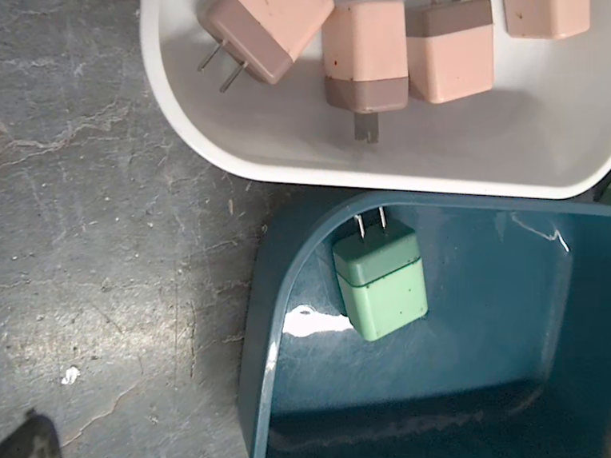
If a bug swapped left and right in a detector, which object would it wrongly call the left one, the pinkish-tan plug at [268, 10] or the mint green plug at [380, 270]?
(A) the mint green plug
(B) the pinkish-tan plug

(A) the mint green plug

For an arm entering from the left edge of the camera's view, which of the pinkish-tan plug at [268, 10] or the mint green plug at [380, 270] is first in line?
(A) the mint green plug
(B) the pinkish-tan plug

(B) the pinkish-tan plug

Using top-left origin pixel coordinates, which of the pinkish-tan plug at [268, 10] or the mint green plug at [380, 270] has the maximum vertical coordinate?
(A) the pinkish-tan plug
(B) the mint green plug

(B) the mint green plug

